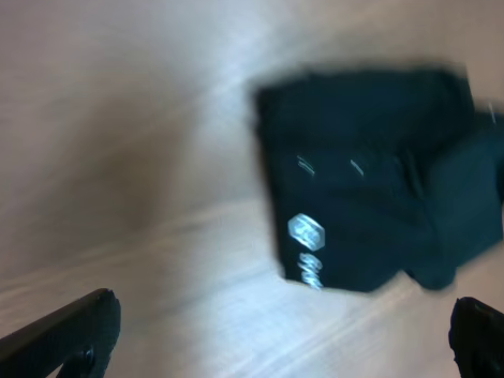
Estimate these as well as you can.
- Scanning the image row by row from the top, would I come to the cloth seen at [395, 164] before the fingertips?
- Yep.
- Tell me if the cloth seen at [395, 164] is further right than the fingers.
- yep
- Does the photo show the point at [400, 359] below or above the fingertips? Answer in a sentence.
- In the photo, the point at [400, 359] is below the fingertips.
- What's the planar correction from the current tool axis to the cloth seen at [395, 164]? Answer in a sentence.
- The in-plane displacement from the gripper axis to the cloth seen at [395, 164] amounts to 3.7 in to the right and 1.8 in down.
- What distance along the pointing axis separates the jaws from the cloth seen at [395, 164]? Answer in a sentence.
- The axial distance from the jaws to the cloth seen at [395, 164] is 8.4 in.
